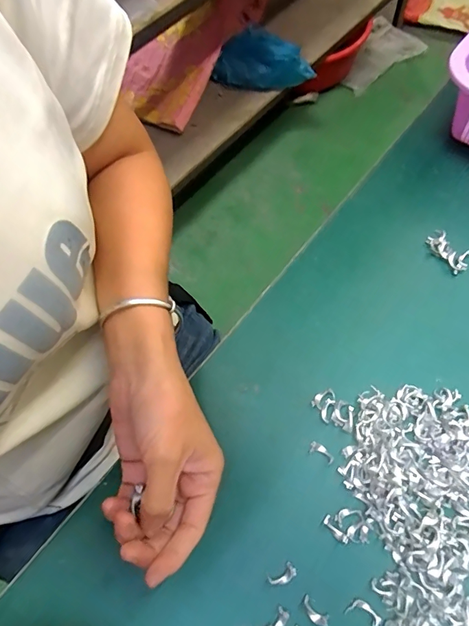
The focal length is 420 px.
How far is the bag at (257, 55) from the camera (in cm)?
117.6
